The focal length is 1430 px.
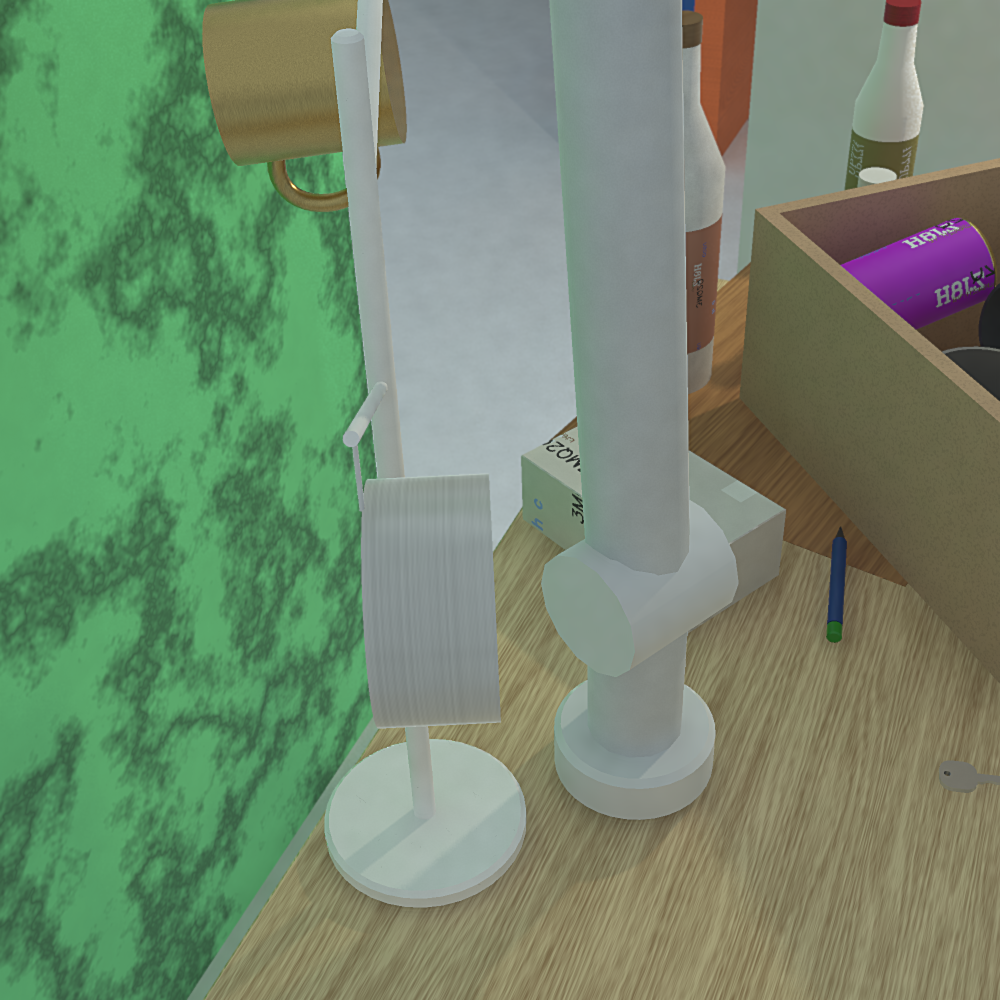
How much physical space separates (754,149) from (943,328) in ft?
1.49

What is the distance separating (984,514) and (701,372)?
343mm

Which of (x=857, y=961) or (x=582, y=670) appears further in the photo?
(x=582, y=670)

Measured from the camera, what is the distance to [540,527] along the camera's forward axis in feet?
3.42

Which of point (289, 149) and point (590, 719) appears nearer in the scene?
point (289, 149)

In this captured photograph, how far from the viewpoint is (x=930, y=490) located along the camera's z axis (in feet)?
3.07

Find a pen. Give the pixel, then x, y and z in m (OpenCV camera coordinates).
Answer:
(836, 588), at (0.229, 0.060, 0.974)

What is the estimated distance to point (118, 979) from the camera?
137.3 cm

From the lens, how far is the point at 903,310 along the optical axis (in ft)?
3.41

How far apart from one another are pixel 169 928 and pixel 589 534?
35.20 inches

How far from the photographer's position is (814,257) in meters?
1.01

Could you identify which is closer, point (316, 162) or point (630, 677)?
point (630, 677)

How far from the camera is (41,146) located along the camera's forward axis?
3.337ft

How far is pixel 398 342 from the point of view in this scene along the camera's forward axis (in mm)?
2544

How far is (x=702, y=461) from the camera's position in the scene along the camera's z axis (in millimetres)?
1009

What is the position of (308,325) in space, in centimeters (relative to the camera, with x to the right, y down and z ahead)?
(-19.3, -17.6, 144.4)

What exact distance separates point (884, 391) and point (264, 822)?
93.2 cm

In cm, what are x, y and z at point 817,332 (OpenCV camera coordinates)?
(22.8, -12.0, 102.7)
